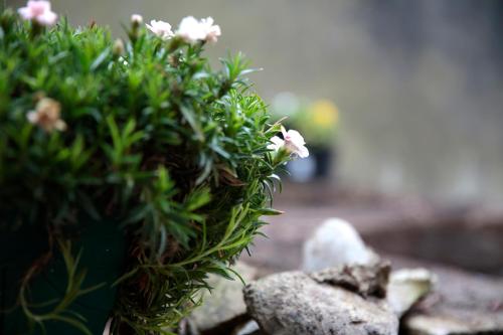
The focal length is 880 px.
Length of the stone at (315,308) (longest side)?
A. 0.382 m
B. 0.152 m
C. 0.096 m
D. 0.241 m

C.

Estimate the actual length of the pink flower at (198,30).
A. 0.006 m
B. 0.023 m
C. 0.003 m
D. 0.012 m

B.

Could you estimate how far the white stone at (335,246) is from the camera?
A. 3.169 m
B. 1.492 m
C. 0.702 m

C.

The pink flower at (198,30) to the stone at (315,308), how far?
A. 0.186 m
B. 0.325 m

A.

